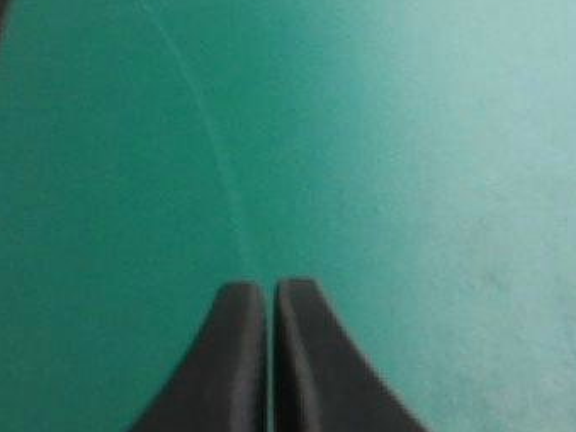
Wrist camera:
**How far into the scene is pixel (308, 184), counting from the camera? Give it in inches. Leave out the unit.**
19

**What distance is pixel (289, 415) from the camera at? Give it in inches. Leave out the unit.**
4

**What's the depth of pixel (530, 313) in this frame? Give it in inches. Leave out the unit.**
17

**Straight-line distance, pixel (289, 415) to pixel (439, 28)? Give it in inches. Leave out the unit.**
18

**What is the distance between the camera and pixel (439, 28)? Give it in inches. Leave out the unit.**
20

